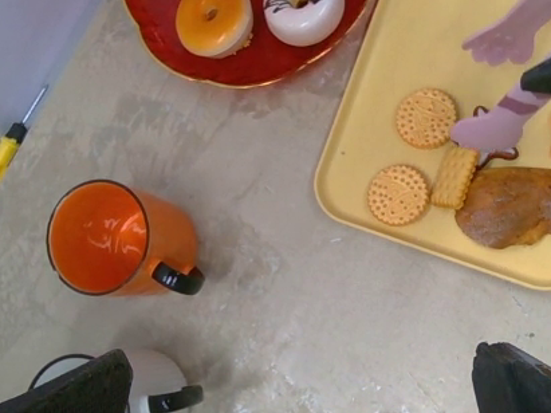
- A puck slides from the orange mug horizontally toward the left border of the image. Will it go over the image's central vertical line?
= no
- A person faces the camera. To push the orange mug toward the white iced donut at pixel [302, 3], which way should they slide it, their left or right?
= left
